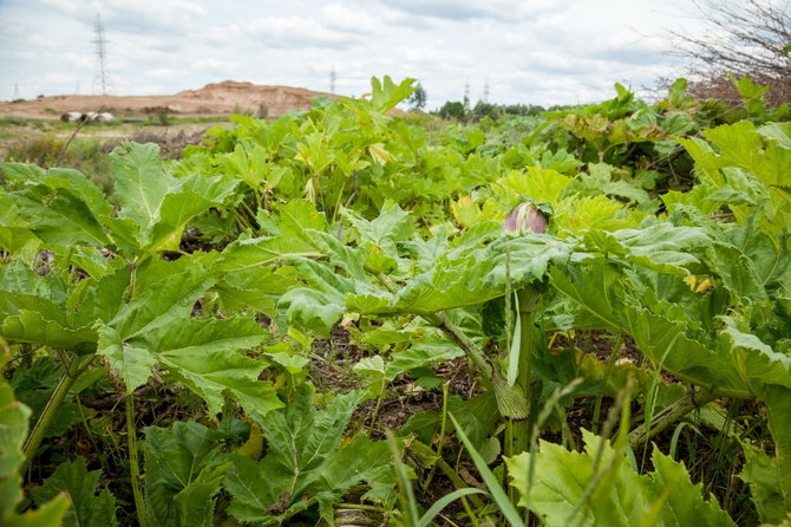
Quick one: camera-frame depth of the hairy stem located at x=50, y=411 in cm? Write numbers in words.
one hundred forty-one centimetres
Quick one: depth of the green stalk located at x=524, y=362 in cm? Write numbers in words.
one hundred forty-eight centimetres
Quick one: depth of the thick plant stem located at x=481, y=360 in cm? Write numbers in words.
one hundred forty-five centimetres
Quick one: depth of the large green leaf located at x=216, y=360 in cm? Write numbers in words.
one hundred thirty-nine centimetres
